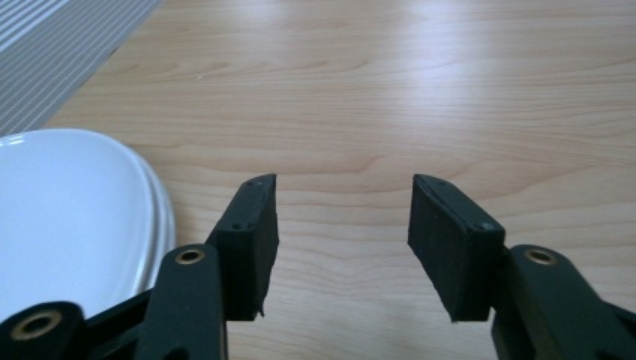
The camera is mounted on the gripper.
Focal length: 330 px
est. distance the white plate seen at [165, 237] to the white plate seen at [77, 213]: 0.070 m
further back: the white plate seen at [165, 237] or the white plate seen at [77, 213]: the white plate seen at [77, 213]
